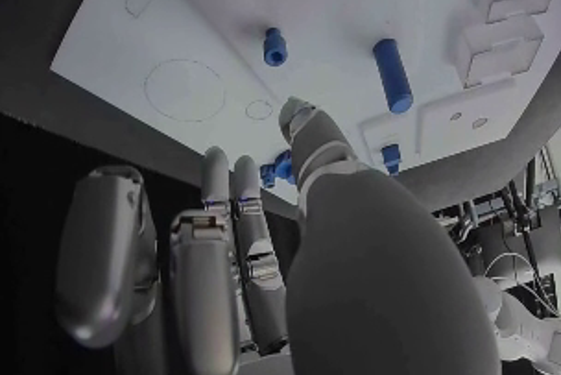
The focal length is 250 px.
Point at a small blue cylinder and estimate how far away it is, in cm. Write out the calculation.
Pixel: (392, 69)
Edge pixels: (383, 39), (403, 112)
Apparent span = √((403 − 383)² + (112 − 39)²) = 76 px
True span ≈ 4.2 cm
Distance from the camera = focal length × true span / apparent span = 250 × 4.2 / 76 = 13.8 cm
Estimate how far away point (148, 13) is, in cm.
10.8
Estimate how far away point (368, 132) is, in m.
0.250
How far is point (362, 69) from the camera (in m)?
0.172
